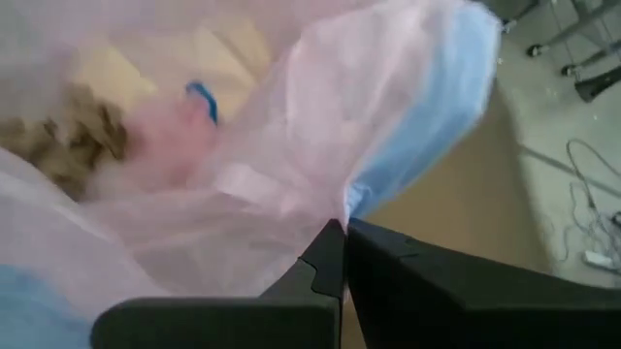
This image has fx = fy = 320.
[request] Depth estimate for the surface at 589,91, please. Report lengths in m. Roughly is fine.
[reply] Roughly 3.16 metres.
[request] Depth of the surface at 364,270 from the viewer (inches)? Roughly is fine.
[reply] Roughly 3 inches.
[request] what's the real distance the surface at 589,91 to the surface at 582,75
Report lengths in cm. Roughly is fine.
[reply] Roughly 24 centimetres.
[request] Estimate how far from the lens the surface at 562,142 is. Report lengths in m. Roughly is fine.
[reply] Roughly 2.61 metres.
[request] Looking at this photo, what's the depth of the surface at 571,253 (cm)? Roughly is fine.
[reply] Roughly 205 centimetres.
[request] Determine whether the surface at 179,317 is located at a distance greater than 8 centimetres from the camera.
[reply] No.
